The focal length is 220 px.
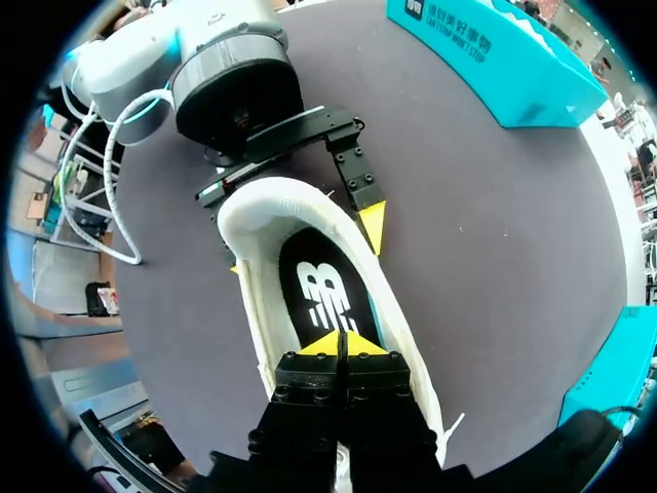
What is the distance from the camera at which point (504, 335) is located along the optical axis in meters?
0.16

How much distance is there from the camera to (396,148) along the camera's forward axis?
0.19 meters

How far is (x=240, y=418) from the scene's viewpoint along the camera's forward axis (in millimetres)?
172

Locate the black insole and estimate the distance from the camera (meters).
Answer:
(323, 298), 0.135 meters

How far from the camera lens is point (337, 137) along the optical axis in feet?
0.42

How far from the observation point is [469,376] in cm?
16.2

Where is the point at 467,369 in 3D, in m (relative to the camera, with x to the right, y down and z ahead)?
(0.121, 0.114, 0.163)

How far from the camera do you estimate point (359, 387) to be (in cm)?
7.1

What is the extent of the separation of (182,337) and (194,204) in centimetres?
15.8

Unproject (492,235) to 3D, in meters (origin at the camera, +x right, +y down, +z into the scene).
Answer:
(0.147, -0.017, 0.177)

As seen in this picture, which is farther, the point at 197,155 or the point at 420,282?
the point at 197,155

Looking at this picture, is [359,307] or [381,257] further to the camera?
[381,257]

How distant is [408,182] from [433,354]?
0.531 feet

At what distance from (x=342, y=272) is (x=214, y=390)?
21.5 centimetres

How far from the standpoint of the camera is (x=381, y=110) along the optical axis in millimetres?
201

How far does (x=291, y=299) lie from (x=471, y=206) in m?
0.18

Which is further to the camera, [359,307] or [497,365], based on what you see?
[497,365]

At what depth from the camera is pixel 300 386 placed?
71 millimetres
